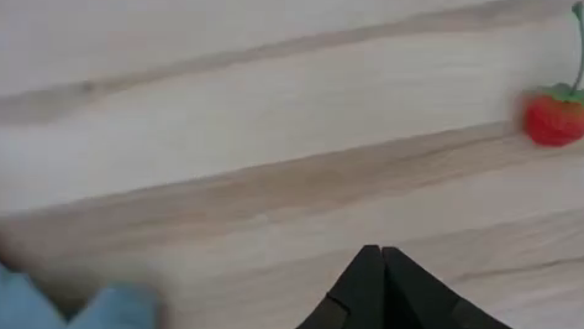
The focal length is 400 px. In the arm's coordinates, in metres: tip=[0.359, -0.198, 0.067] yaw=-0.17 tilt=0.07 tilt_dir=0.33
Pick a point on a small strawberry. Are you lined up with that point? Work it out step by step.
Small strawberry: at (562, 105)
Spot straight below the gripper: (361, 191)
Error right in the image: about 0.077 m
Error up in the image: about 0.038 m
Image right, in the arm's axes = (cos(yaw), sin(yaw)) = (cos(-0.17), sin(-0.17)) = (0.986, -0.169)
Image up, in the arm's axes = (-sin(yaw), cos(yaw)) = (0.169, 0.986)
Move = error right * image right + error up * image up = 0.077 * (0.986, -0.169) + 0.038 * (0.169, 0.986) = (0.082, 0.024) m
Target = tip + move = (0.359, -0.198) + (0.082, 0.024) = (0.441, -0.174) m
Distance to move = sqrt(0.082^2 + 0.024^2) = 0.085 m
Lined up (within 0.02 m)? 0.085 >= 0.02, so no
